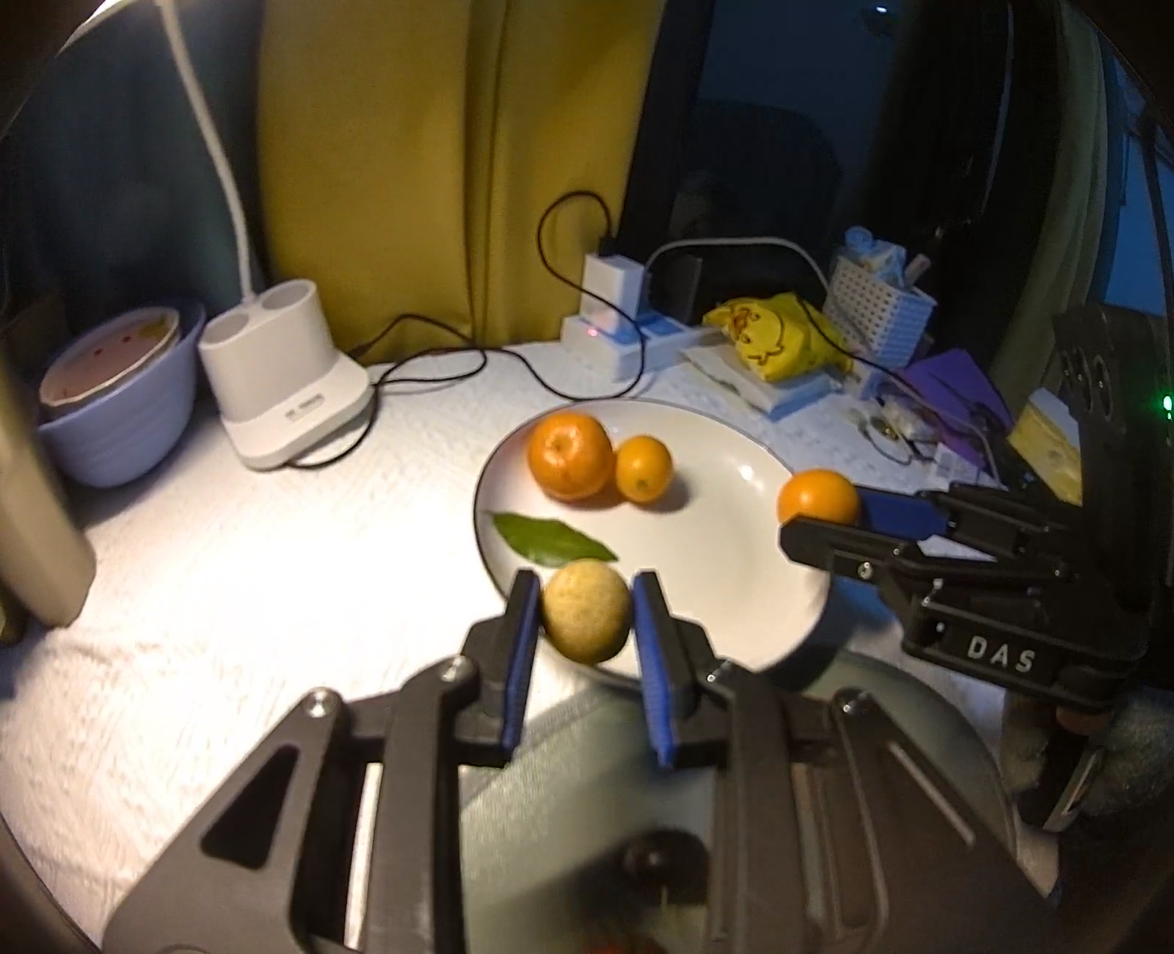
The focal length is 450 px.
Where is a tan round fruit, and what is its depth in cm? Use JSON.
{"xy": [585, 597], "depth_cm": 10.8}
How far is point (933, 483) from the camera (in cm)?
30.0
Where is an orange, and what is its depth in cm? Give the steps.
Position in the image: (569, 455)
Endpoints: (556, 412), (584, 498)
Span in the image = √((584 − 556)² + (498 − 412)²) = 90 px
Physical span ≈ 4.5 cm
Depth = focal length × physical span ÷ span in the image = 450 × 4.5 ÷ 90 = 22.5 cm
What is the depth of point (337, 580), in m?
0.183
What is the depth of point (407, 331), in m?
0.327
